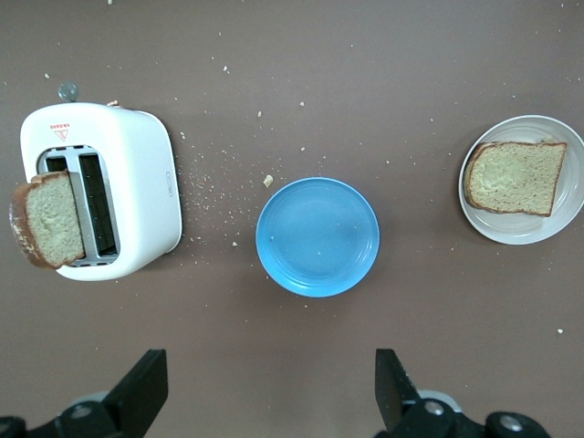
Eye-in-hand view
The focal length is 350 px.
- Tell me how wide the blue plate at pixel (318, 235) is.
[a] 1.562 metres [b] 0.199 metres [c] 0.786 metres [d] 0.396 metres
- [b]
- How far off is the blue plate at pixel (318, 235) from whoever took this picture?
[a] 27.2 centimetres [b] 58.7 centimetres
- [b]
